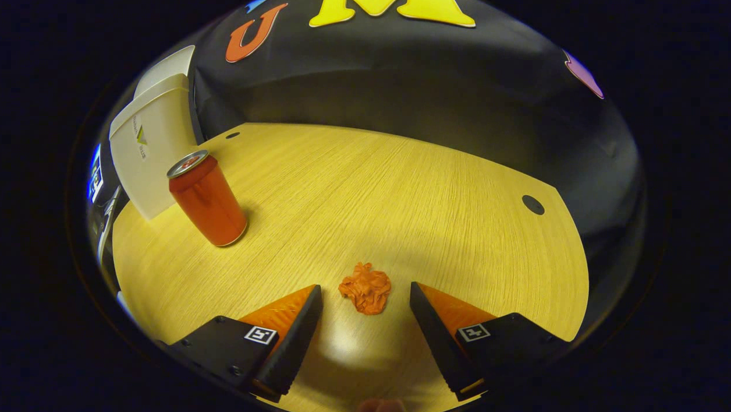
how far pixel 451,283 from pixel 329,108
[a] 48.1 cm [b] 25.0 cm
a
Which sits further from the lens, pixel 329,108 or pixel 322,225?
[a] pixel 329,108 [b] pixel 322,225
a
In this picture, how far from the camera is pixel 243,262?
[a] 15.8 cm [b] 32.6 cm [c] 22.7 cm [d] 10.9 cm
a
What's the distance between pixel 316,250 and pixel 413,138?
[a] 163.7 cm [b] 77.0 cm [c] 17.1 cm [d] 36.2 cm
d
